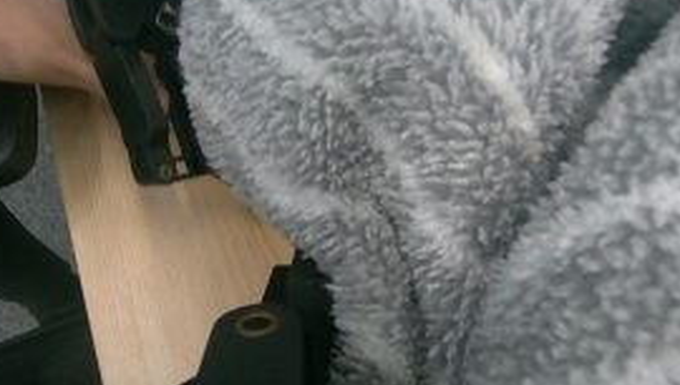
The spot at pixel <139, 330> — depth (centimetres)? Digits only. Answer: 25.8
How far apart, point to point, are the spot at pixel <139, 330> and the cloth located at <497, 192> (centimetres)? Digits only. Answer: 22.9
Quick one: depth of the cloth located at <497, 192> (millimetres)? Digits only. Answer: 69
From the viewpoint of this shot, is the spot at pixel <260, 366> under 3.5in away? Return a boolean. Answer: True
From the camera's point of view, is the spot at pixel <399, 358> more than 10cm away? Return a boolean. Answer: False
